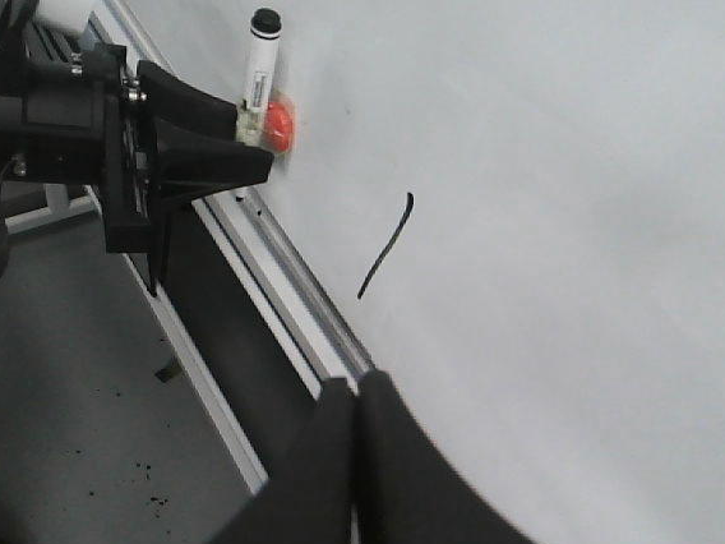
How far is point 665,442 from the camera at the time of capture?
0.221 meters

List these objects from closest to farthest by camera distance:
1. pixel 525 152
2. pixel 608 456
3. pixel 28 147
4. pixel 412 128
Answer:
pixel 525 152 → pixel 608 456 → pixel 412 128 → pixel 28 147

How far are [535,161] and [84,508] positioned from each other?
1059 millimetres

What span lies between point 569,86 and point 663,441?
0.413 ft

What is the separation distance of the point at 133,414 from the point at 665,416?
110.0 centimetres

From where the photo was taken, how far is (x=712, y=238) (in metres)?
0.182

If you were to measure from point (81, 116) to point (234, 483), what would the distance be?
0.964 metres

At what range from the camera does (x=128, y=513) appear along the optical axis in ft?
3.473

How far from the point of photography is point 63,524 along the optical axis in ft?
3.341

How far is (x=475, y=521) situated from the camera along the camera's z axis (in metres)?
0.069

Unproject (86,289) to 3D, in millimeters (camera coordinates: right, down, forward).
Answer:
(-559, 34, 1270)

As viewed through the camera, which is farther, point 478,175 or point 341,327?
point 341,327

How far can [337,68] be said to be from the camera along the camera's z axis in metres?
0.297

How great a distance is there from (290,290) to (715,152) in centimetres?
31.7

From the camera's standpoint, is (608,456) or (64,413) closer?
(608,456)

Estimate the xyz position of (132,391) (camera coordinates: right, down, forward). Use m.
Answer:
(-0.432, 0.223, 1.184)

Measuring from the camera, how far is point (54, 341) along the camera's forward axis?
1.196 m

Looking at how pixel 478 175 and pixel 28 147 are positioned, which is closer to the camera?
pixel 478 175

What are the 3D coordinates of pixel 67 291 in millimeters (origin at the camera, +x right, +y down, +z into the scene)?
(-591, 39, 1257)

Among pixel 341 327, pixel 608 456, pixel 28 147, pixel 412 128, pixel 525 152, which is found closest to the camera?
pixel 525 152

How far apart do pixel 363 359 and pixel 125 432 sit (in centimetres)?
90.0

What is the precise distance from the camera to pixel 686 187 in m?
0.183

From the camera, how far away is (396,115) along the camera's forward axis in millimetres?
275
